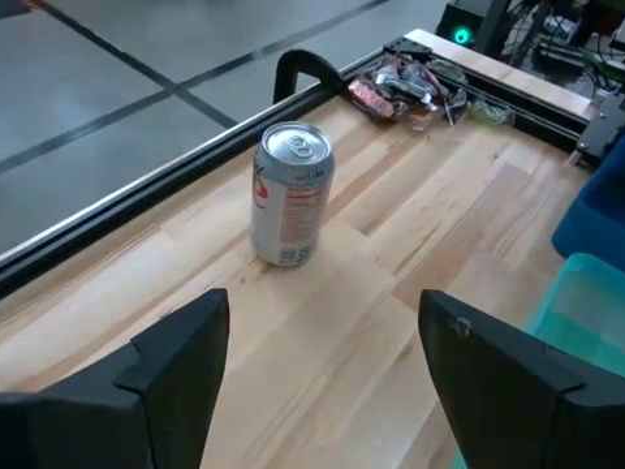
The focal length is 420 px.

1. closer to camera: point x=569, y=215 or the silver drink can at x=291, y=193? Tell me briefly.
The silver drink can at x=291, y=193 is closer.
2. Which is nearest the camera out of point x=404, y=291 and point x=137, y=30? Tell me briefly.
Point x=404, y=291 sits closer.
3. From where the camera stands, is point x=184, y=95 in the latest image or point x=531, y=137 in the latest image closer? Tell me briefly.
Point x=531, y=137 in the latest image is nearer the lens.
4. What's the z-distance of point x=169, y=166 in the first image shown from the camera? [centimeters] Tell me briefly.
45.7 centimetres from the camera.
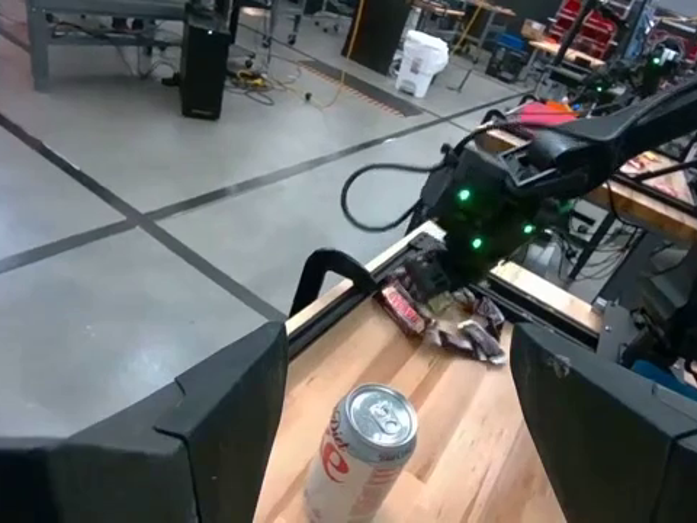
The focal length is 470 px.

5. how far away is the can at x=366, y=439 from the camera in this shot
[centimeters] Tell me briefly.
The depth is 31.9 centimetres.
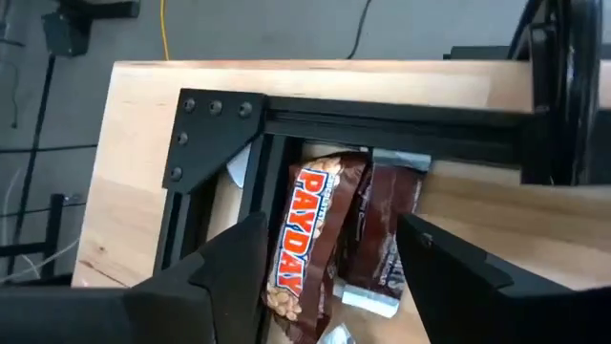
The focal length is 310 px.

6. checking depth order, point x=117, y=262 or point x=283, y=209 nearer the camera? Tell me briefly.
point x=283, y=209
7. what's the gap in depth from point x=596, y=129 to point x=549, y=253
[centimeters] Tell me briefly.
2.2 centimetres farther.
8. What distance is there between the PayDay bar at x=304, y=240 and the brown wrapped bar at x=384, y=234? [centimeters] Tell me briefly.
About 3.6 centimetres, straight-line.
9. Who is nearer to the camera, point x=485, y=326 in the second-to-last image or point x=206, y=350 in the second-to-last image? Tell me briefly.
Closer: point x=485, y=326 in the second-to-last image
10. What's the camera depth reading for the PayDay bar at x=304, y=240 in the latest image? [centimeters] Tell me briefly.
13.9 centimetres, roughly.
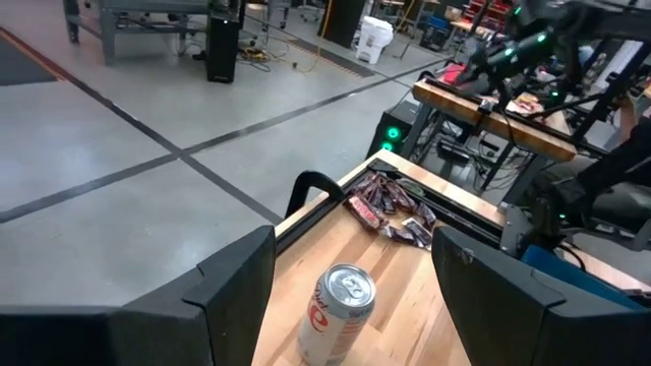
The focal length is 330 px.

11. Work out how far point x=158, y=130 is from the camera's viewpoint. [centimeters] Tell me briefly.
It's about 227.2 centimetres away.
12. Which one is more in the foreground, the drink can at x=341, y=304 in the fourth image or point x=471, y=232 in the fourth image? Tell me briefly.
The drink can at x=341, y=304 in the fourth image is nearer the lens.
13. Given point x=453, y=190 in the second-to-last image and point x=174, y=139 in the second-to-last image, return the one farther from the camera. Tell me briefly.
Point x=174, y=139 in the second-to-last image lies farther out.
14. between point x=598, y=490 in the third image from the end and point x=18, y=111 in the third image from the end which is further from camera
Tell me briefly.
My answer is point x=18, y=111 in the third image from the end.
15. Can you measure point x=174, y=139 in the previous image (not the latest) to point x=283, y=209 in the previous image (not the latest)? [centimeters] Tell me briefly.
8.2 centimetres
